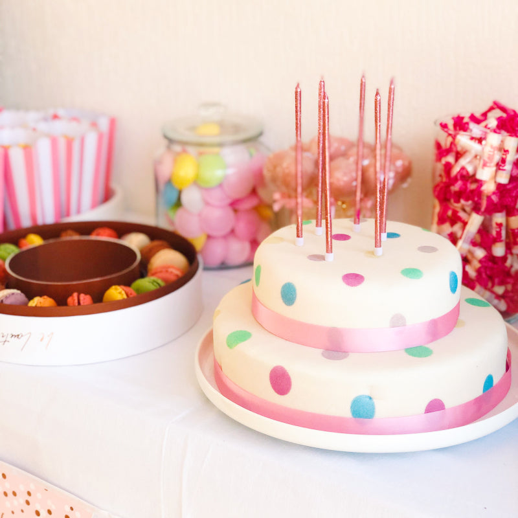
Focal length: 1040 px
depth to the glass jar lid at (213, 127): 1.209 meters
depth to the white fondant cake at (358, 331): 0.844 meters
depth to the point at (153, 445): 0.898 meters
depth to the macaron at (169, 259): 1.112 meters
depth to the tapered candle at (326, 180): 0.878 meters
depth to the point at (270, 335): 0.882 meters
